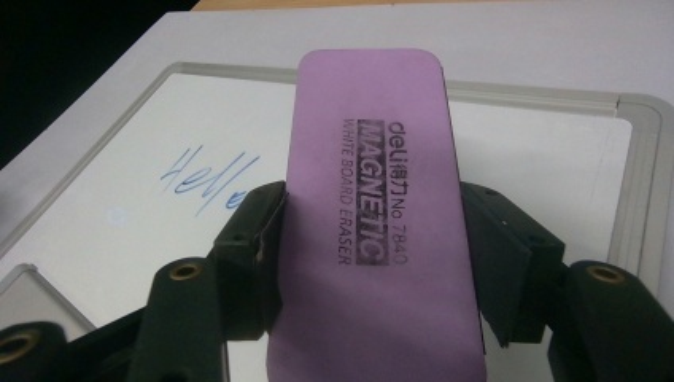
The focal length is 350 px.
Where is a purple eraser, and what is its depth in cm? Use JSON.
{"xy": [377, 322], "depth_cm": 7.8}
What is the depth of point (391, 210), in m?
0.086
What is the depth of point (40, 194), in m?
0.365
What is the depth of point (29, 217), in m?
0.330
